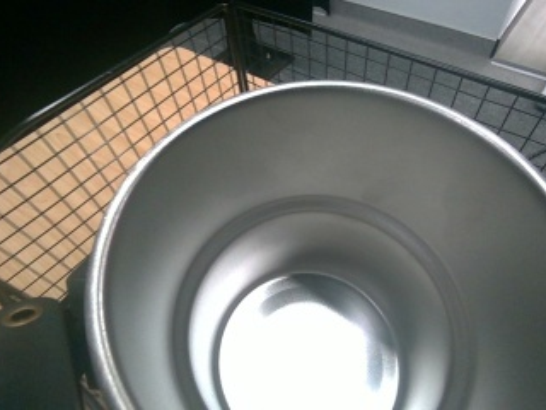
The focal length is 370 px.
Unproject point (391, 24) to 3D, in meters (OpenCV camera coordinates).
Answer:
(0.534, -0.810, 1.642)

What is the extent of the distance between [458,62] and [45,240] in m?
1.596

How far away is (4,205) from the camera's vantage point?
367 mm

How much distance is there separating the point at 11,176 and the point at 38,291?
0.154 meters

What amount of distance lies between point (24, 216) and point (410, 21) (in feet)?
5.550

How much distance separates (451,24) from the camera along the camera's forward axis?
1.516m

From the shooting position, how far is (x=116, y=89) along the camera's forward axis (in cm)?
47.6

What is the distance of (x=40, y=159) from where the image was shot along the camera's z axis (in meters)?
0.402

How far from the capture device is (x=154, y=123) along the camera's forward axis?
1.409 feet

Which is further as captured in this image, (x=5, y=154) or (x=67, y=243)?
(x=5, y=154)

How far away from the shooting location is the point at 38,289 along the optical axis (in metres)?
0.308

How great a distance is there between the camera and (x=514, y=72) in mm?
1389

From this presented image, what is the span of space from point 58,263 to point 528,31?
1926mm

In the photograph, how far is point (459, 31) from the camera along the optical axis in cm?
149.5

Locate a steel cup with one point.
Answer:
(333, 263)

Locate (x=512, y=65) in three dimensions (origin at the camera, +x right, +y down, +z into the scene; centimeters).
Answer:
(94.0, -54.5, 141.3)
